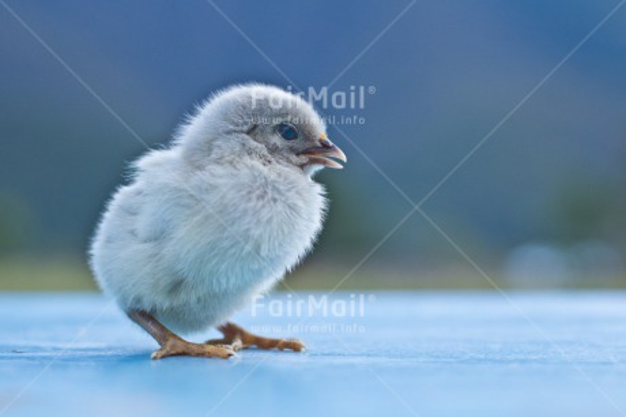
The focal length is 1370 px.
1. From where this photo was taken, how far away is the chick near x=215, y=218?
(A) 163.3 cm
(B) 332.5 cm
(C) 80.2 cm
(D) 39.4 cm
(D)
